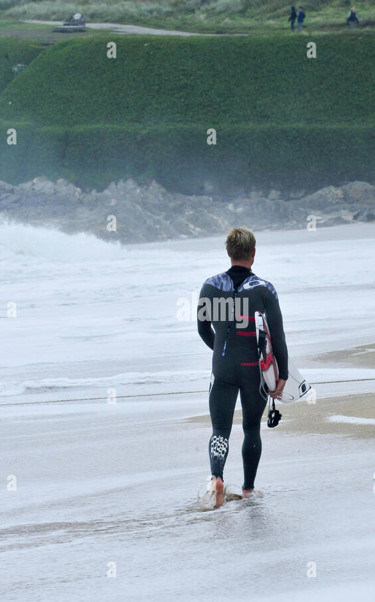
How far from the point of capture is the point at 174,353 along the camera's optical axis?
966 inches

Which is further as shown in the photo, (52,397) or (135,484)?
(52,397)

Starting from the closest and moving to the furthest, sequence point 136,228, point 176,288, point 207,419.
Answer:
1. point 207,419
2. point 176,288
3. point 136,228

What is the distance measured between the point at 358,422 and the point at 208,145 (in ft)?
198

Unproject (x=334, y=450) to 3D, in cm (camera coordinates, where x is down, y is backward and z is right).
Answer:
(104, -1439, 102)

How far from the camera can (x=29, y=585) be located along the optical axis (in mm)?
9728

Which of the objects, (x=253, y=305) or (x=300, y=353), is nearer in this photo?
(x=253, y=305)

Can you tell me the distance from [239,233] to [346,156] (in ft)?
212

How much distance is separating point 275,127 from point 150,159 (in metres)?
4.86

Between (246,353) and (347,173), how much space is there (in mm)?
63953

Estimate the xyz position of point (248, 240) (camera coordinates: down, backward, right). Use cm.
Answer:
(-34, -1146, 33)

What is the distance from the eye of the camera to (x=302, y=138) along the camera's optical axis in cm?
7559

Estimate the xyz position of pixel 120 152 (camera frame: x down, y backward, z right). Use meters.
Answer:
(-5.48, -76.53, -2.47)

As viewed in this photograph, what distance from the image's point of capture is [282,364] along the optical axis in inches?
456

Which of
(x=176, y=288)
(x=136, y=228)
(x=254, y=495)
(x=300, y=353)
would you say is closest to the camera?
(x=254, y=495)

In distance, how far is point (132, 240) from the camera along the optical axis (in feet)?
190

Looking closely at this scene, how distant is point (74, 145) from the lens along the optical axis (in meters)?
77.8

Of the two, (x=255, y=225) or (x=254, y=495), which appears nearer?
(x=254, y=495)

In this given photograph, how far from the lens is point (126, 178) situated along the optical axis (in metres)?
73.6

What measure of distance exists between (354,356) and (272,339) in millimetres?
11295

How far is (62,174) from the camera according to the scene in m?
75.8

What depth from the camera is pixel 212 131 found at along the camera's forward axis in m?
67.6

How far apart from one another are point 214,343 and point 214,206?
54985mm
